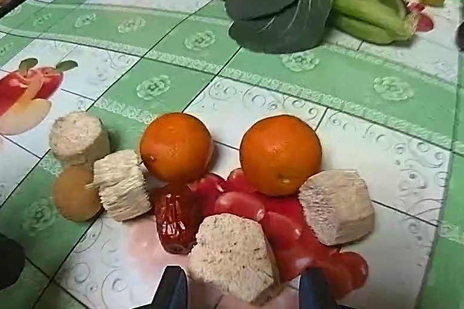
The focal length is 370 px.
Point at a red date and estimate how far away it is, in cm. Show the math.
Pixel: (176, 217)
Opposite edges: (178, 190), (178, 254)
Size in pixels = 254 - 190 = 64 px
Real size ~ 2.4 cm
Distance from the camera = focal length * real size / size in pixels = 370 * 2.4 / 64 = 13.9 cm
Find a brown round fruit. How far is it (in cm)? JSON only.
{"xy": [76, 191], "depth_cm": 14.3}
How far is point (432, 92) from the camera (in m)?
0.19
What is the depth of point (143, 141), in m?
0.15
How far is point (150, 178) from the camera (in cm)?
16.2
